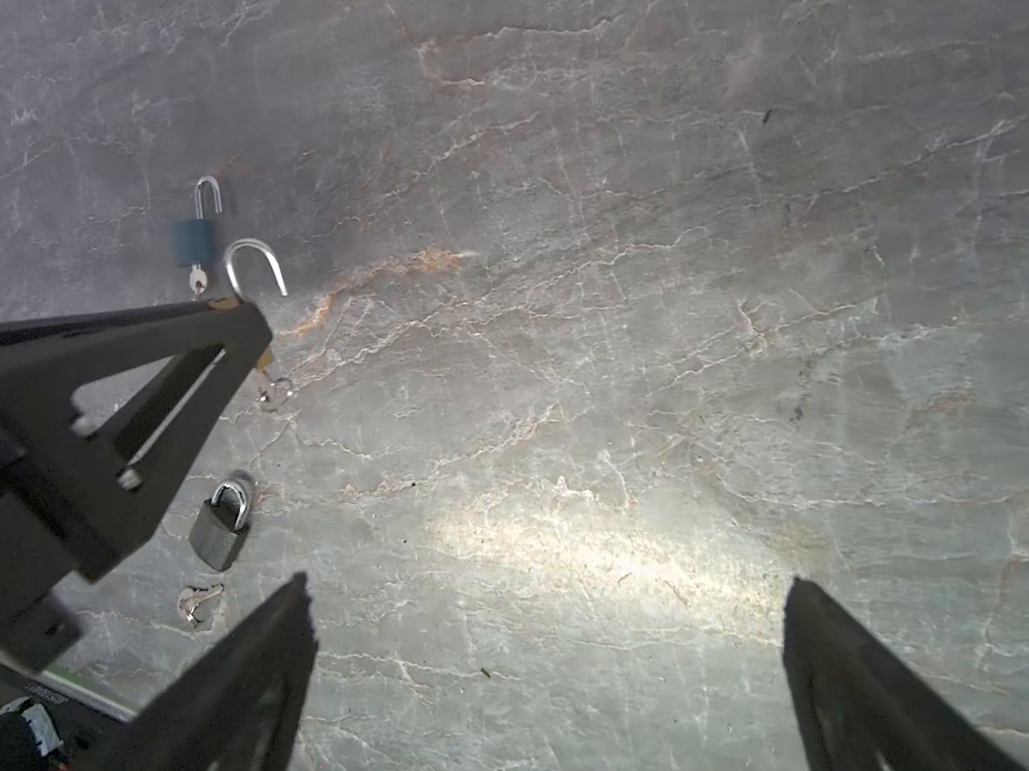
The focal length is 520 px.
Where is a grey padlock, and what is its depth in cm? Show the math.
Position in the image: (219, 530)
Opposite edges: (204, 562), (241, 483)
Size in pixels = √((241 − 204)² + (562 − 483)²) = 87 px
True size ≈ 5.0 cm
Distance from the camera = focal length × true size / size in pixels = 520 × 5.0 / 87 = 29.9 cm
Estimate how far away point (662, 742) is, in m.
0.233
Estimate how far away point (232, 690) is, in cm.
7.6
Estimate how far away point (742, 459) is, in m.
0.218
